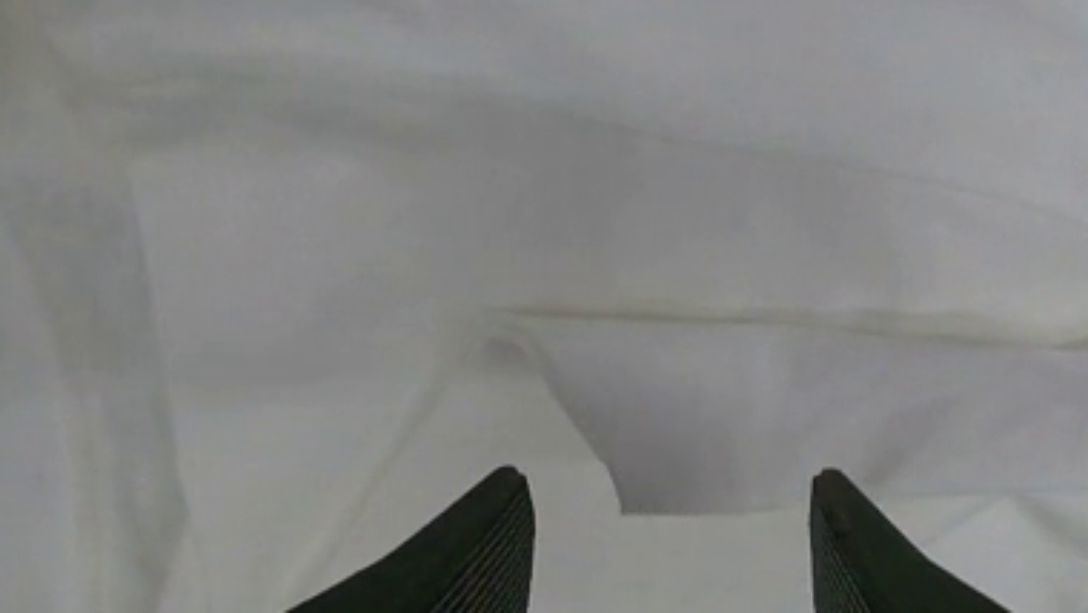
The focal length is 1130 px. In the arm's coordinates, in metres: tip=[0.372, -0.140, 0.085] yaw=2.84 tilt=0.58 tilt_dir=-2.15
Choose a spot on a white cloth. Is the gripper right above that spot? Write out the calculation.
White cloth: pixel (356, 84)
Spot straight below the gripper: (620, 362)
Gap right in the picture ≈ -0.041 m
Gap up in the picture ≈ 0.049 m
Picture right, in the arm's axes = (cos(yaw), sin(yaw)) = (cos(2.84), sin(2.84)) = (-0.955, 0.297)
Picture up, in the arm's axes = (-sin(yaw), cos(yaw)) = (-0.297, -0.955)
Move = gap right × picture right + gap up × picture up = -0.041 × (-0.955, 0.297) + 0.049 × (-0.297, -0.955) = (0.025, -0.059) m
Target = tip + move = (0.372, -0.140) + (0.025, -0.059) = (0.397, -0.199) m
Length of the move = √(0.025² + (-0.059)²) = 0.064 m
Lined up (within 0.02 m)? 0.064 ≥ 0.02, so no
